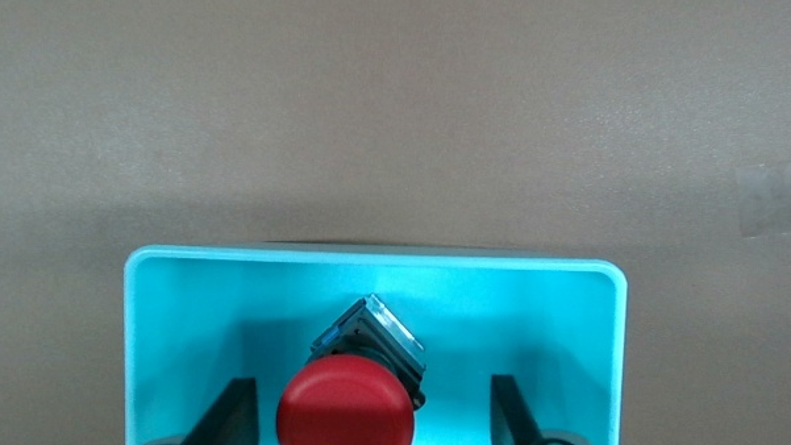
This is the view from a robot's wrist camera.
To get the cyan bin at (180, 317) over to the red button at (345, 424), would it have to go right or left in the image? Answer: Right
Down or up: in the picture, where is the cyan bin at (180, 317) compared with the red button at (345, 424)? Answer: Up
